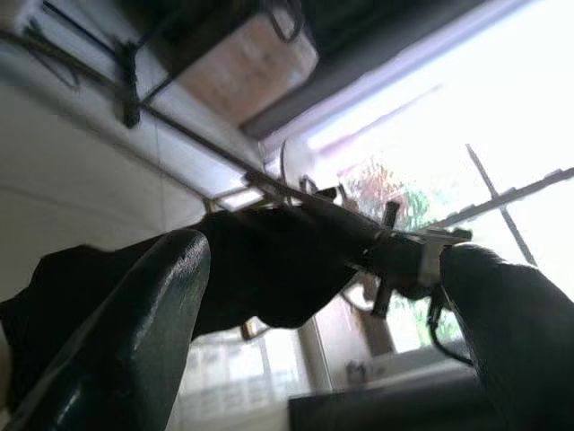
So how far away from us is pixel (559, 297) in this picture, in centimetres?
7.4 centimetres
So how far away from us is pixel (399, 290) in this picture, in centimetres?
35.6 centimetres
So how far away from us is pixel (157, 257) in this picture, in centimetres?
7.8 centimetres
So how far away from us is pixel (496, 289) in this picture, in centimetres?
8.1 centimetres
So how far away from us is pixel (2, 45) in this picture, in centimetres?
90.1 centimetres
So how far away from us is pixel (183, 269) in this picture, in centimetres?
8.0 centimetres
